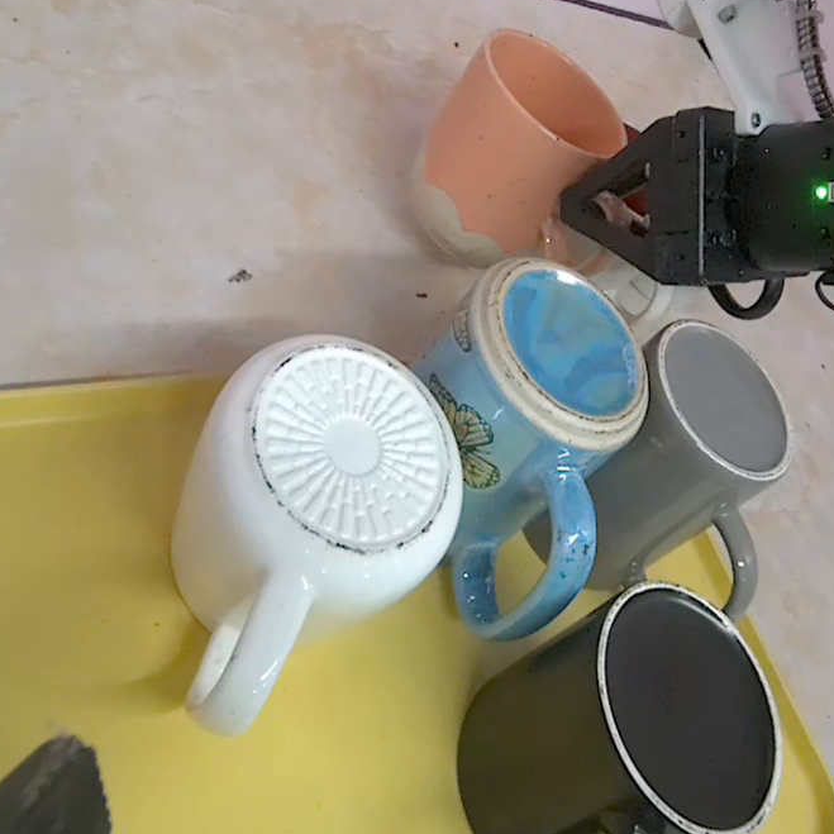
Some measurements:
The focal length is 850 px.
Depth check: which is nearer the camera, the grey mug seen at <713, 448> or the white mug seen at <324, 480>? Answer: the white mug
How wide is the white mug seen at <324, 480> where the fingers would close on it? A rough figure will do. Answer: 8 centimetres
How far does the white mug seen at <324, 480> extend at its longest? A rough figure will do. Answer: 11 centimetres
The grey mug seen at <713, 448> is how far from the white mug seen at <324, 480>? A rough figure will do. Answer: 16 centimetres
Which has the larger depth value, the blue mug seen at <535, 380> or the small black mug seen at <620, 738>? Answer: the blue mug
